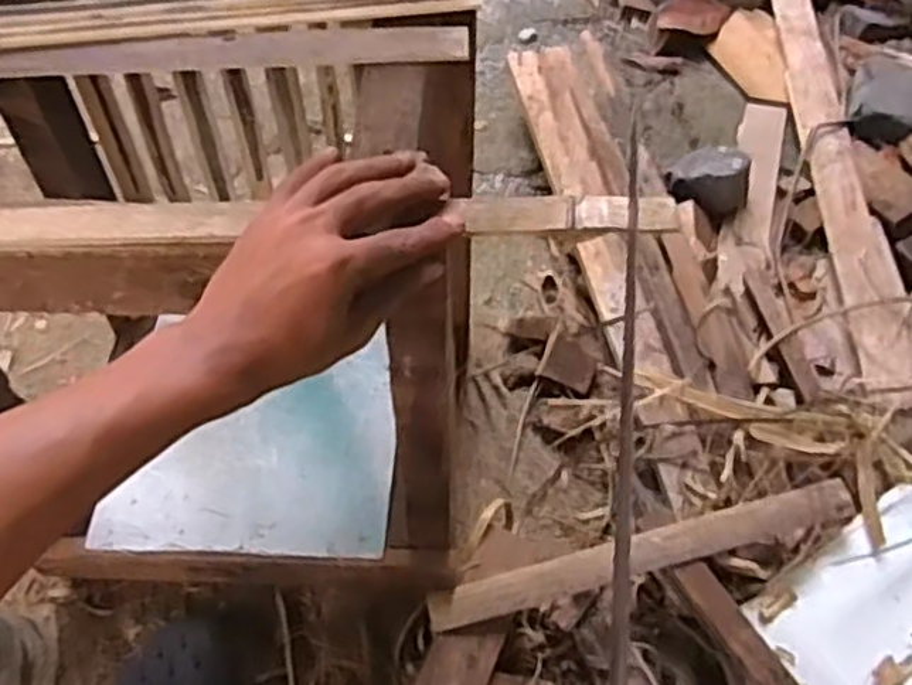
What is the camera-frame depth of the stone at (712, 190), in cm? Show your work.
Opposite edges: (663, 180), (749, 180)
Real size across the view ≈ 11.4 cm
Size in the image = 749 - 663 = 86 px
Focal length ≈ 910 px
Distance = focal length · real size / size in the image = 910 · 11.4 / 86 = 120.6 cm
